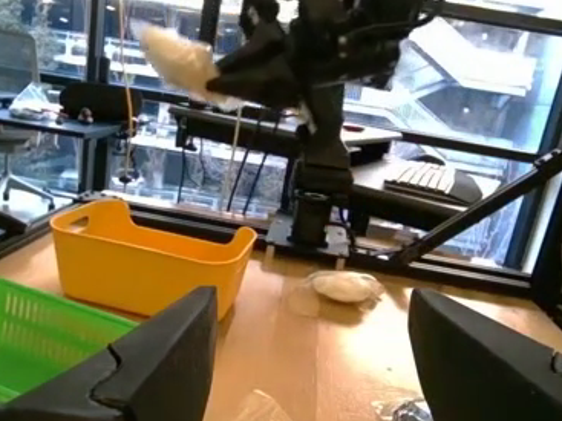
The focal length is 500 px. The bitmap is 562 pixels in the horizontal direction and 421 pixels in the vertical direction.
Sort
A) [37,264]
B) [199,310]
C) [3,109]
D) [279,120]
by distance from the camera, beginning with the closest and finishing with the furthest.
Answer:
[199,310]
[37,264]
[279,120]
[3,109]

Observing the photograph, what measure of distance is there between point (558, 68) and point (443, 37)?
0.693 m

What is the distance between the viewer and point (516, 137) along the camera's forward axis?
2.998 meters

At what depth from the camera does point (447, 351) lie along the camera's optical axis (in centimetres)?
8.8

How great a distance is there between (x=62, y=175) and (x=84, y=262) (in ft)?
10.347

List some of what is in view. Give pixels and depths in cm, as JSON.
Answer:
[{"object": "tray", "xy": [155, 254], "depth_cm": 47.1}]

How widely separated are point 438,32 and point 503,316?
8.255 ft

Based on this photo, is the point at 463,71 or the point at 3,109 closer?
the point at 3,109

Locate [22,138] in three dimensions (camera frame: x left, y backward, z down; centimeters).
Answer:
(154.7, -291.1, -43.0)

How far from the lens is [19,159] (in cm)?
333.0

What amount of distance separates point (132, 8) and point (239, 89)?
2858 millimetres

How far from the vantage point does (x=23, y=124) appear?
1855 mm

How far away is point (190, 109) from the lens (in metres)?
1.273

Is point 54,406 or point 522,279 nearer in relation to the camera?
point 54,406

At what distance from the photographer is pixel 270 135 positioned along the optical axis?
1169mm

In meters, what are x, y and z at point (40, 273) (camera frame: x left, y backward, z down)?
(0.275, -0.554, 0.072)

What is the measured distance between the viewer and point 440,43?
9.349 ft

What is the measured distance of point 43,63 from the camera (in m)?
3.075
